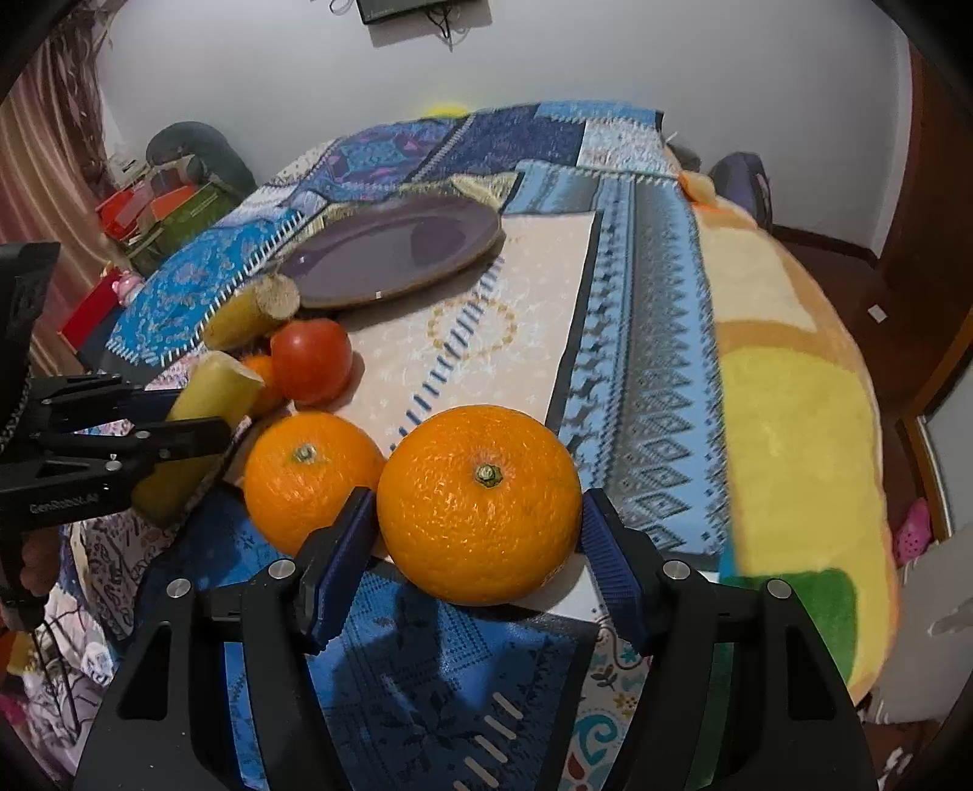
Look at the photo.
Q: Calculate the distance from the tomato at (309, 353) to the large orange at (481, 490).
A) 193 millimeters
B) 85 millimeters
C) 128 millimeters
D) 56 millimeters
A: C
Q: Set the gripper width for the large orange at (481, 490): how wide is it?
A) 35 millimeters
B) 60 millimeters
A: B
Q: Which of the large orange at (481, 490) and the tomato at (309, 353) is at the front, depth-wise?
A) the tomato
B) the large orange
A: B
